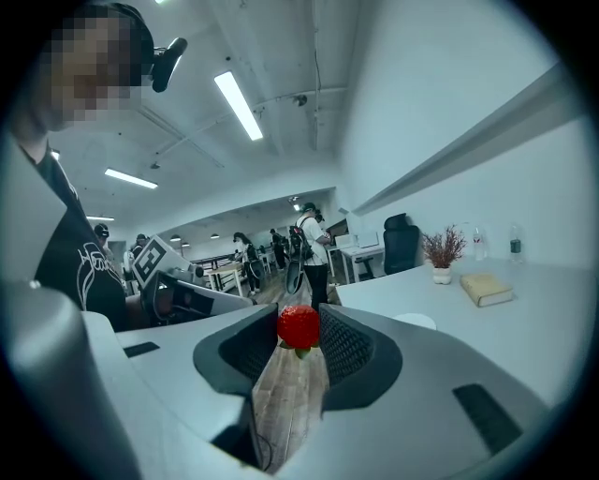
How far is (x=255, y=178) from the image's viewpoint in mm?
3156

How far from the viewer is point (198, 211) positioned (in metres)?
3.326

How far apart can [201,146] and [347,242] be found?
355.4cm

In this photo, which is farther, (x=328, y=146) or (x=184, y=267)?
(x=328, y=146)

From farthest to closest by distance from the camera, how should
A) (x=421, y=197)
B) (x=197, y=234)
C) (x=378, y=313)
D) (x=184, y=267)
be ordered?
(x=197, y=234), (x=421, y=197), (x=378, y=313), (x=184, y=267)

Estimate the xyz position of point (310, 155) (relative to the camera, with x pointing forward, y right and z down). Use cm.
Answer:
(302.4, 25.9, -193.4)

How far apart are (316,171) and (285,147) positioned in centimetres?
92.8

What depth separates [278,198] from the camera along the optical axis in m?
3.129

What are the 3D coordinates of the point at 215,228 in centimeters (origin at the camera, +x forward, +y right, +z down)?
(442.9, -284.3, -34.0)

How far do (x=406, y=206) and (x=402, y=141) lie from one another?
0.682 meters

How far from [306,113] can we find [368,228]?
7.778 ft

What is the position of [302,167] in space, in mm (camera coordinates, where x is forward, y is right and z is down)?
(3043, 83, -1620)

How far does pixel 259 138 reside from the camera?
1959mm

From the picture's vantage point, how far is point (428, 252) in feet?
1.837

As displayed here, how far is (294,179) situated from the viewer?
3.063 meters

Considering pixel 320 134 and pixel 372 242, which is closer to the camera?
pixel 372 242

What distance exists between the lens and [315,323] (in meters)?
0.096

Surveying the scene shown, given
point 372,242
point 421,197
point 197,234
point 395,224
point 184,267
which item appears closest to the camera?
point 184,267

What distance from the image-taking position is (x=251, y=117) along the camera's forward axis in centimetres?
150.0

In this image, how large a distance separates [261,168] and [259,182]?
362mm

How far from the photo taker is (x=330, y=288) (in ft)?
8.866

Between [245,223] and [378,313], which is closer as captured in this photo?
[378,313]

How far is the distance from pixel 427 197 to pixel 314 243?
4.329ft
